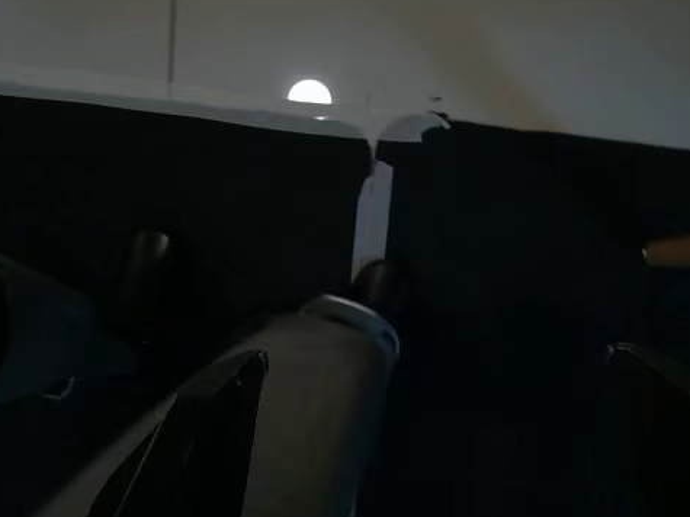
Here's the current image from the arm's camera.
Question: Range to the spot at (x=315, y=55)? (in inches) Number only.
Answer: 24.3

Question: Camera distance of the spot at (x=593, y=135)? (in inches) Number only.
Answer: 23.6

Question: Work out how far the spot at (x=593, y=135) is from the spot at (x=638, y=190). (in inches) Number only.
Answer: 3.0

